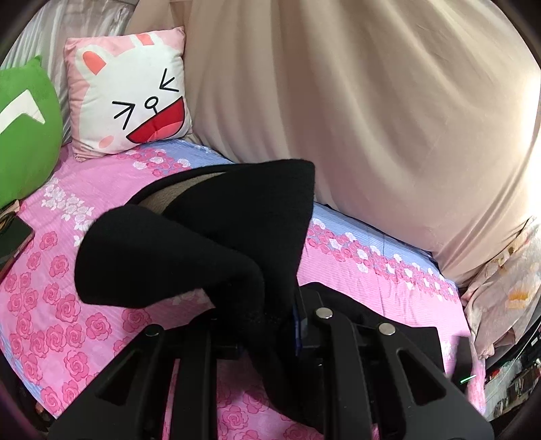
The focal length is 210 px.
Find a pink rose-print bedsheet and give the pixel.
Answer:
(50, 271)

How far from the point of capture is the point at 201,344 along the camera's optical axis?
60mm

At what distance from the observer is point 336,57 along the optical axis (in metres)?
0.312

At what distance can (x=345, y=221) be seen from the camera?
1.946 ft

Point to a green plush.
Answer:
(23, 129)

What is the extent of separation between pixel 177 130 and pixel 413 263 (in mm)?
855

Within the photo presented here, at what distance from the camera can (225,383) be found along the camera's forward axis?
173 mm

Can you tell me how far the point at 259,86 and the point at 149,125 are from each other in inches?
11.51

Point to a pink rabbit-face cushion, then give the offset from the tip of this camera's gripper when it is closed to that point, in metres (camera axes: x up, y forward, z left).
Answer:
(131, 90), offset (0.338, 0.204, 0.320)

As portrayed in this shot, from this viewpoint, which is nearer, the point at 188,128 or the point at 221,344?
the point at 221,344

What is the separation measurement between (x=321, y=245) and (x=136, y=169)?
0.458 metres

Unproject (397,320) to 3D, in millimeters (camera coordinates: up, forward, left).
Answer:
(-210, 344, -272)

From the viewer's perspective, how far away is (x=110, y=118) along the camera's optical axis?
0.331 meters

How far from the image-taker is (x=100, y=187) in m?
0.306

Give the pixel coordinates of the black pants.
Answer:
[215, 237]

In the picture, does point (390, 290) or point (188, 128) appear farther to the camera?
point (188, 128)

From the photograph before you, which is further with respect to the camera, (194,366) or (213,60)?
(213,60)

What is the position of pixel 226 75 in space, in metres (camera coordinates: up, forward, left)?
(0.365, 0.422, 0.106)

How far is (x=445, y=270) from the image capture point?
0.582m

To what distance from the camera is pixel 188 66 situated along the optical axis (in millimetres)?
437

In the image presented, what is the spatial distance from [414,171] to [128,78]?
0.714 meters

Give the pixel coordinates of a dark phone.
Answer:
(14, 237)
